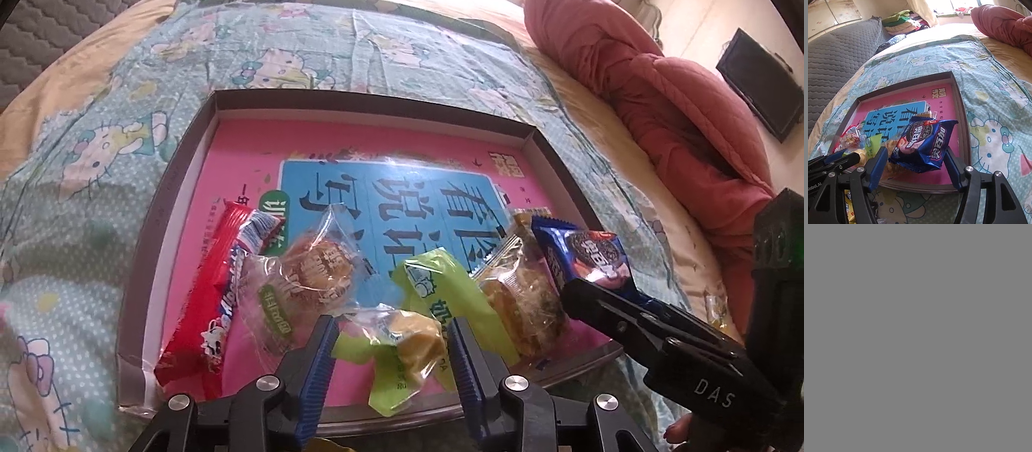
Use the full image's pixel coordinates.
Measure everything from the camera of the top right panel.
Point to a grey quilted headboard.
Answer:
[813, 68]

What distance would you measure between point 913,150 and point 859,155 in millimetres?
107

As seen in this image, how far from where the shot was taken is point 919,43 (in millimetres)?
596

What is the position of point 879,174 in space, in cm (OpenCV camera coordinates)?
(-3.5, 5.4, 7.7)

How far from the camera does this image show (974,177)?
5.9 cm

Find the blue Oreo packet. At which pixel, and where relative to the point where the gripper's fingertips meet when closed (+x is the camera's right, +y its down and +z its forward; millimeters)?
(926, 144), offset (9, -17, -33)

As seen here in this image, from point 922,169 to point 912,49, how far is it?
59.3cm

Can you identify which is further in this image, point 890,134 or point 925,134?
point 890,134

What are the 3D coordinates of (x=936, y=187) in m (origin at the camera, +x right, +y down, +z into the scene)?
(0.018, 0.081, 0.092)

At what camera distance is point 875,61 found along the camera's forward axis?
60.0cm

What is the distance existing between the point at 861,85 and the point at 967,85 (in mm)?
455

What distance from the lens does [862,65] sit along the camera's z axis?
2.781ft

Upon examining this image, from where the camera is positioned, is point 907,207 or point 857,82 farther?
point 857,82

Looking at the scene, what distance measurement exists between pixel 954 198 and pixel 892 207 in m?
0.087

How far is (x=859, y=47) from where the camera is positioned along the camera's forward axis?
819 millimetres

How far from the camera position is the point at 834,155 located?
0.133 meters

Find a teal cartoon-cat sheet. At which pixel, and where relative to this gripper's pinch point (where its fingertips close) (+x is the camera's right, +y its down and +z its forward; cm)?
(999,107), offset (15.3, -6.0, 3.2)

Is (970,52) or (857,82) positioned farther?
(857,82)

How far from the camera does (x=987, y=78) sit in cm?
21.5

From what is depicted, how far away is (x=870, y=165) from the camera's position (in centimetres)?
7.3
